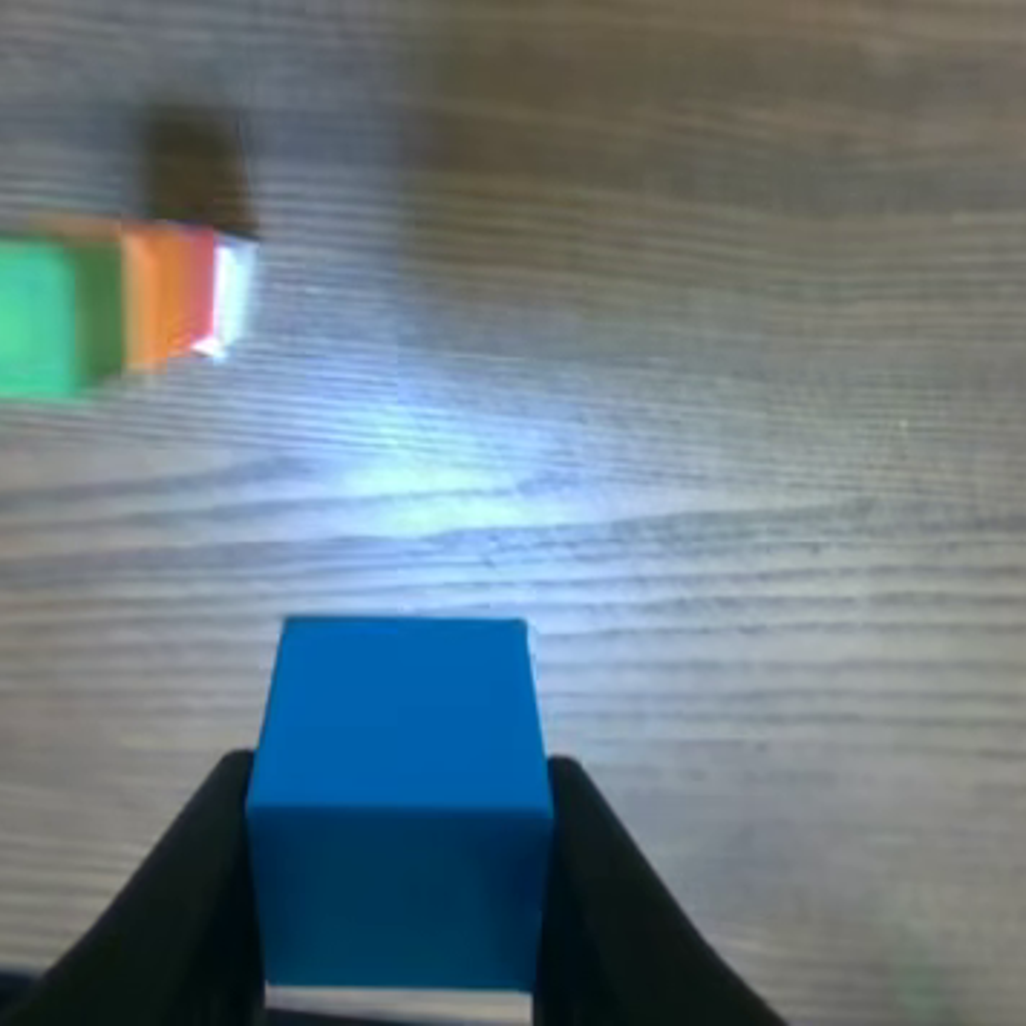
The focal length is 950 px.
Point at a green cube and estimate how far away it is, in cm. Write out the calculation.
Position in the image: (15, 295)
Opposite edges: (15, 237), (15, 399)
Apparent size = 399 − 237 = 162 px
Physical size ≈ 2.6 cm
Distance = focal length × physical size ÷ apparent size = 950 × 2.6 ÷ 162 = 15.2 cm
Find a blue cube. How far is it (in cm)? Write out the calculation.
Position in the image: (402, 785)
Opposite edges: (246, 801), (549, 806)
Apparent size = √((549 − 246)² + (806 − 801)²) = 303 px
Physical size ≈ 2.5 cm
Distance = focal length × physical size ÷ apparent size = 950 × 2.5 ÷ 303 = 7.8 cm
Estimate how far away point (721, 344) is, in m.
0.246
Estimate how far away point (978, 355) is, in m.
0.241
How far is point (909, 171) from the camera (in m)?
0.229
